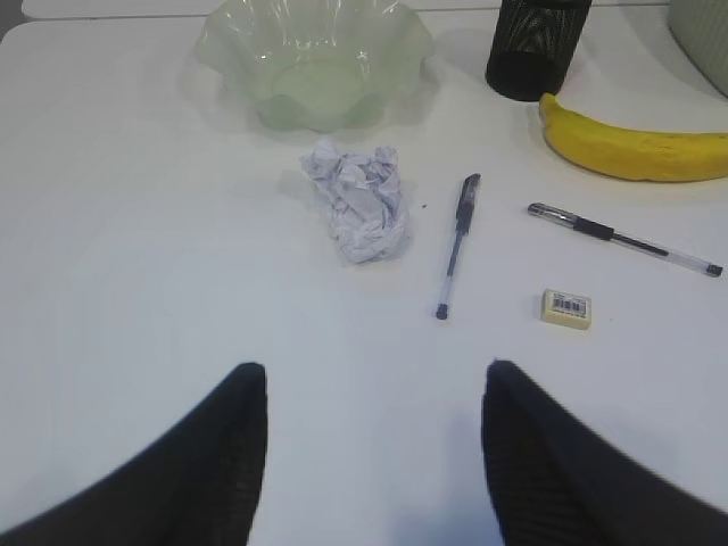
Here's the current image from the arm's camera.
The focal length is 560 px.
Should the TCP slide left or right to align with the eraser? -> right
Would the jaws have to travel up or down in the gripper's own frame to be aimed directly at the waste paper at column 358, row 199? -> down
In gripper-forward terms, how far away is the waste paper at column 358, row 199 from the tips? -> 30.5 cm
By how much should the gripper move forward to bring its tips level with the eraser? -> 25.8 cm
